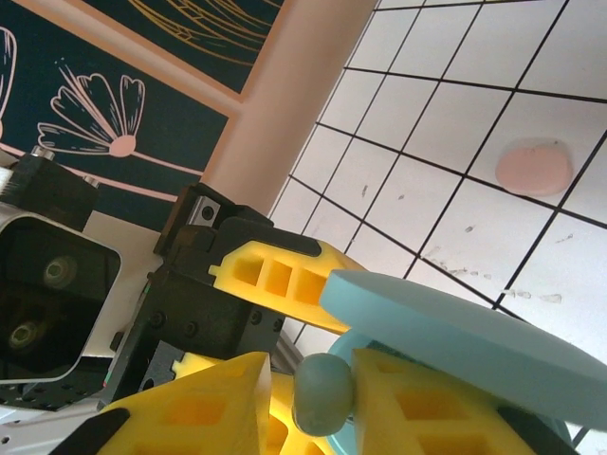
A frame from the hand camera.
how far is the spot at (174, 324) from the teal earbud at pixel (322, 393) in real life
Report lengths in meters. about 0.091 m
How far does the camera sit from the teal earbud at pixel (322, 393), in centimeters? about 7.9 cm
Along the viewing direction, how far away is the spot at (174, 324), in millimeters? about 151 mm
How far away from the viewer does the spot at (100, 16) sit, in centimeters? about 50.1 cm
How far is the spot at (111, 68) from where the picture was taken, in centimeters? about 52.9 cm
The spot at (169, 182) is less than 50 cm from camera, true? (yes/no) no
